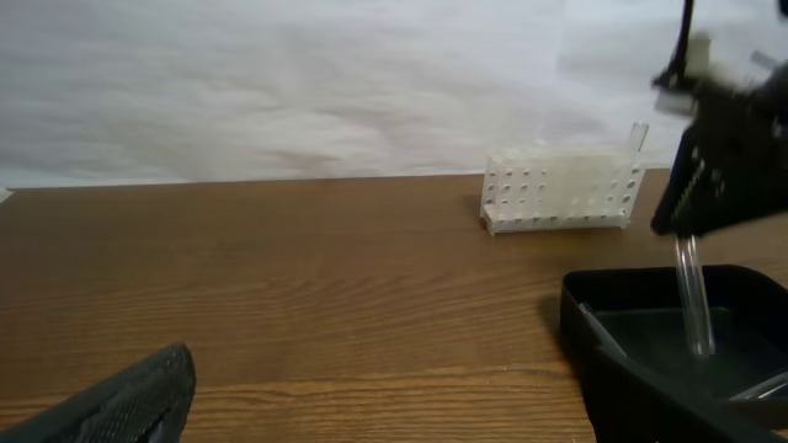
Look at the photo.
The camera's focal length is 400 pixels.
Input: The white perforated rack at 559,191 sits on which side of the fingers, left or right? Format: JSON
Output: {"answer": "right"}
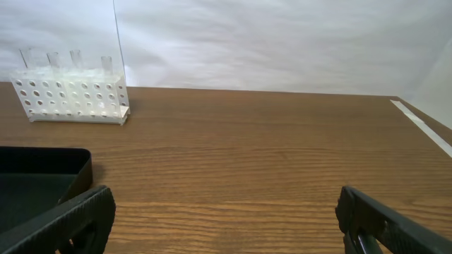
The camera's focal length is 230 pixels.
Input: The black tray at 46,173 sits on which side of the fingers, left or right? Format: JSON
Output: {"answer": "left"}
